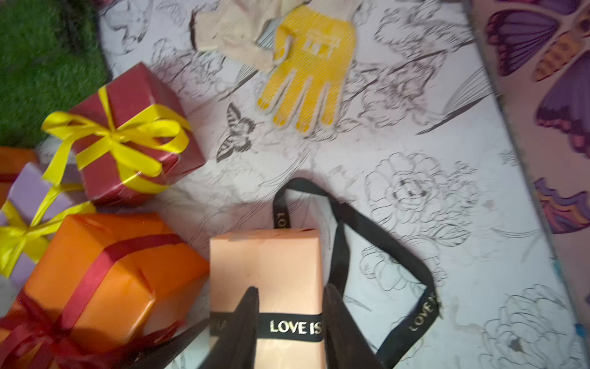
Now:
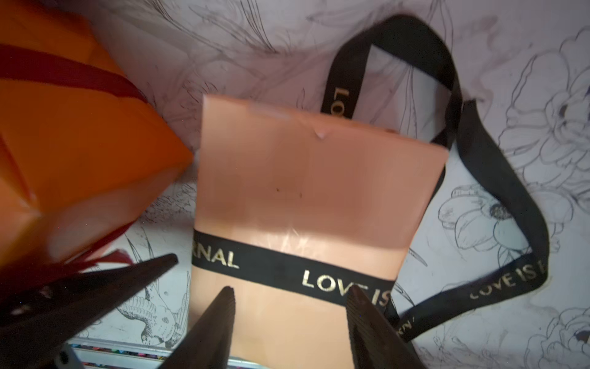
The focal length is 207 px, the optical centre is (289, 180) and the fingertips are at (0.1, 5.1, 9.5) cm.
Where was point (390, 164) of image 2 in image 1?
[295, 247]
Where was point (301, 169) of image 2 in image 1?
[257, 262]
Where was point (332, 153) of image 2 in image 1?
[268, 250]
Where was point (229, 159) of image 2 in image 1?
[223, 265]
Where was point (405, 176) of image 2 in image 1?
[304, 251]
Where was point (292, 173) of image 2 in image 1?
[253, 265]
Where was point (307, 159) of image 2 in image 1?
[258, 256]
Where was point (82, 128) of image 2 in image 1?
[161, 263]
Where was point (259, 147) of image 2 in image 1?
[236, 255]
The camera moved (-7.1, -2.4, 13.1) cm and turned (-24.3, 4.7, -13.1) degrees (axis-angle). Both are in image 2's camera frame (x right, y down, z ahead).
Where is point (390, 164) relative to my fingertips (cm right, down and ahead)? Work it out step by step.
In image 1: (295, 247)
Lens distortion: small
Without the rotation = (295, 247) rotated by (24.3, -4.7, 13.1) degrees = (273, 155)
Shift in x = 273 - 390 = -117 px
Pixels from centre = 273 - 289 = -16 px
Depth = (focal length * move right - pixels from centre * move ahead) / shift = (207 * (-7.1) - (-16) * 13.1) / (-117) = (-1469.7 - (-209.6)) / (-117) = -1260.1 / (-117) = 10.8 cm
Right of the camera = (x - centre x) * depth / focal length = (390 - 289) * 10.8 / 207 = 5.3 cm
Down from the camera = (y - centre y) * depth / focal length = (164 - 180) * 10.8 / 207 = -0.8 cm
From the fingertips = (right, down, depth) - fingertips = (5.3, -0.8, 10.8) - (0.1, 5.1, 9.5) = (5.2, -5.9, 1.3) cm
If I closed now, would that point be between the fingertips? no
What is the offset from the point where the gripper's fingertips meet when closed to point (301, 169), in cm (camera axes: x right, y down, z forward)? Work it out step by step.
In image 1: (257, 262)
Lens distortion: small
Without the rotation = (257, 262) rotated by (24.3, -4.7, 13.1) degrees = (235, 161)
Shift in x = 235 - 301 = -66 px
Pixels from centre = 235 - 289 = -54 px
Depth = (focal length * move right - pixels from centre * move ahead) / shift = (207 * (-7.1) - (-54) * 13.1) / (-66) = (-1469.7 - (-707.4)) / (-66) = -762.3 / (-66) = 11.5 cm
Right of the camera = (x - centre x) * depth / focal length = (301 - 289) * 11.5 / 207 = 0.7 cm
Down from the camera = (y - centre y) * depth / focal length = (169 - 180) * 11.5 / 207 = -0.6 cm
From the fingertips = (right, down, depth) - fingertips = (0.7, -0.6, 11.5) - (0.1, 5.1, 9.5) = (0.6, -5.7, 2.0) cm
If I closed now, would that point be between the fingertips? no
